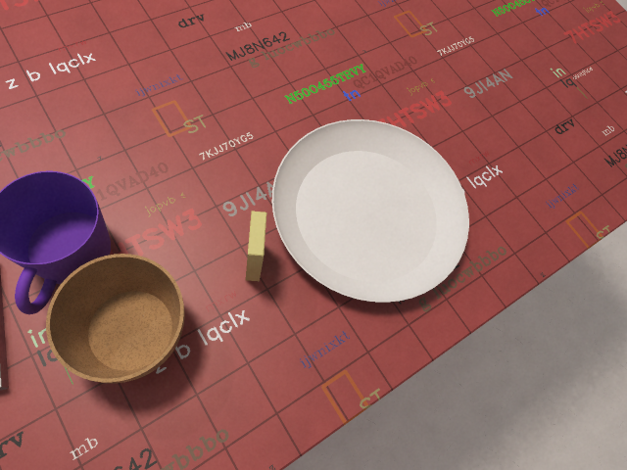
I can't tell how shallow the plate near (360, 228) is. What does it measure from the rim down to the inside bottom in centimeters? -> 2.3
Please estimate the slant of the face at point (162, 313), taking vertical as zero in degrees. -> 89
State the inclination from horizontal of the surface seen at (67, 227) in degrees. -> 0
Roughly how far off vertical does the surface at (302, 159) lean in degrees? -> 52
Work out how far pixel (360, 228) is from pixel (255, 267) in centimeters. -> 13.8
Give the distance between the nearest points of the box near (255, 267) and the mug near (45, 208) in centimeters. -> 12.9
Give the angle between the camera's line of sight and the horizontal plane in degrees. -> 65
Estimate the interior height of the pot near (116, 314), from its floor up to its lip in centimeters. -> 6.0
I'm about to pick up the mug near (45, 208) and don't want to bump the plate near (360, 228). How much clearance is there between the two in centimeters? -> 16.0
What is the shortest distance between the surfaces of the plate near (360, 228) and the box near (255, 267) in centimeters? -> 1.5
